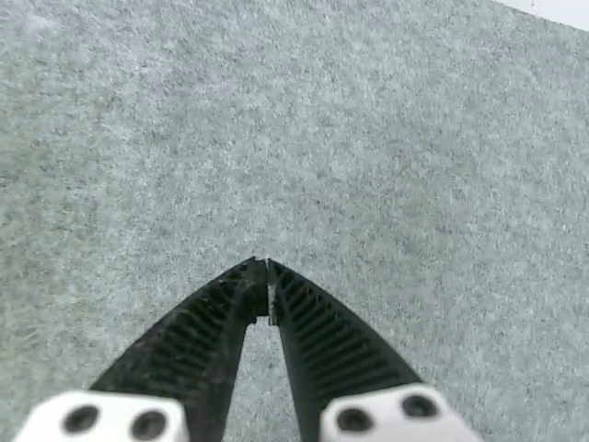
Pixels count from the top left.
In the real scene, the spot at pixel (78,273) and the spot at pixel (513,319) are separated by 0.264 m, point to point.
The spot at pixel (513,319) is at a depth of 0.274 m.
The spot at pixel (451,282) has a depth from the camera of 0.268 m.
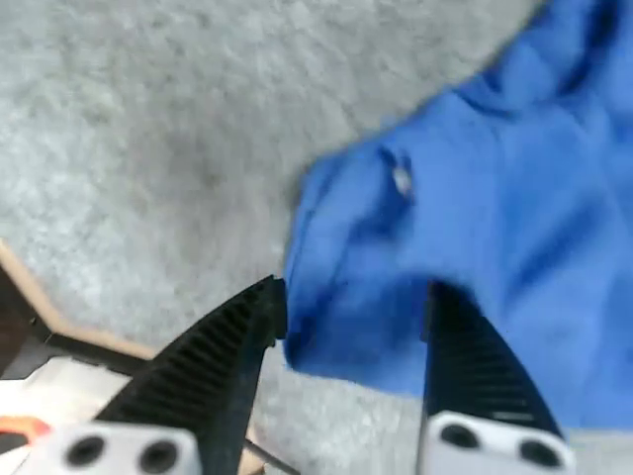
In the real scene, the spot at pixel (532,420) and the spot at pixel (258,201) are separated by 0.086 m, point to point.
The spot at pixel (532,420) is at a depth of 0.078 m.
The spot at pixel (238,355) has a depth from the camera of 0.101 m.
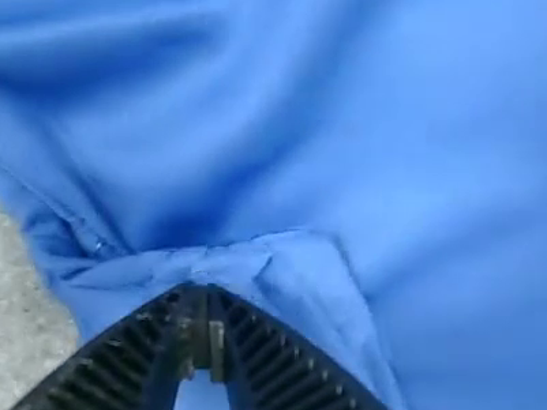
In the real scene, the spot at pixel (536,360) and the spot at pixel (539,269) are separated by 0.024 m, point to point.
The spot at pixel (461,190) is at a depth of 0.129 m.
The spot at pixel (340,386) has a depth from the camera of 0.100 m.
